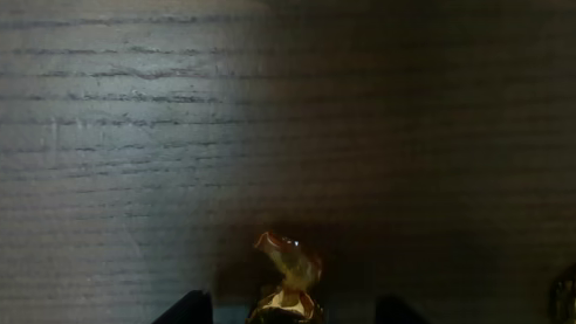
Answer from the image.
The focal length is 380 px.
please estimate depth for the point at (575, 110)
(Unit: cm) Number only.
10
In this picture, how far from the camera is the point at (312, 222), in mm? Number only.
101
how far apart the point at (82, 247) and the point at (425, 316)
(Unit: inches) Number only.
4
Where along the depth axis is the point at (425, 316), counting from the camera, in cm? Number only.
11
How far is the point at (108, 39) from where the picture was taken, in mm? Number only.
92
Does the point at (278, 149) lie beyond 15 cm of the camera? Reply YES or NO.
NO.
